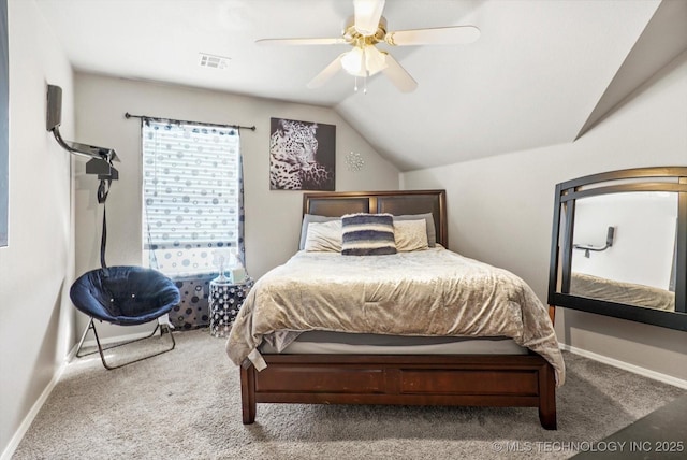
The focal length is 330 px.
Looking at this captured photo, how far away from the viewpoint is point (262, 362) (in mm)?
1707

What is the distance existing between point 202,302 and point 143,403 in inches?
59.3

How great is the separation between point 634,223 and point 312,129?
316cm

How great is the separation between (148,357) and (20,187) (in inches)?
62.3

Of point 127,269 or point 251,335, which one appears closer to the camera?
point 251,335

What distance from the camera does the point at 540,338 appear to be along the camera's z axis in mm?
1651

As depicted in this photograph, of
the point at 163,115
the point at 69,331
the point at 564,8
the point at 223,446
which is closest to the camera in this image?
the point at 223,446

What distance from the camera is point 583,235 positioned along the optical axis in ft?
8.23

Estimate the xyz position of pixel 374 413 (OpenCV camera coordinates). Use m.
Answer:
(0.17, 1.02, 1.86)

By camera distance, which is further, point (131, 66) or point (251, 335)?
point (131, 66)

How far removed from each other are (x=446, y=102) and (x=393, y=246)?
4.72 ft

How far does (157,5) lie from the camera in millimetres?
2158

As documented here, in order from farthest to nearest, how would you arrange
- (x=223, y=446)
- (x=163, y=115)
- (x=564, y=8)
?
(x=163, y=115), (x=564, y=8), (x=223, y=446)

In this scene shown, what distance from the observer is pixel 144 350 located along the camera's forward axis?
2.88 metres

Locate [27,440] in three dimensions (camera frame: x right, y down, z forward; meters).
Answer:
(-1.59, 1.05, 1.67)

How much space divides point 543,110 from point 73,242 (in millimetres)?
4106

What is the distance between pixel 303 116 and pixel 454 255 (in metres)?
2.41

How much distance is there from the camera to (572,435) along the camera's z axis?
1.63 m

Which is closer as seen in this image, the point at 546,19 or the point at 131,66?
the point at 546,19

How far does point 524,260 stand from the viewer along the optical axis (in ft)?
9.98

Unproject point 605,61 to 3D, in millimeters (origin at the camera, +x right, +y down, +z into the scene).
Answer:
(1652, -1057, 2094)

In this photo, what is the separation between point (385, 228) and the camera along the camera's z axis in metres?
3.22

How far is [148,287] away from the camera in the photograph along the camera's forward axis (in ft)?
9.53
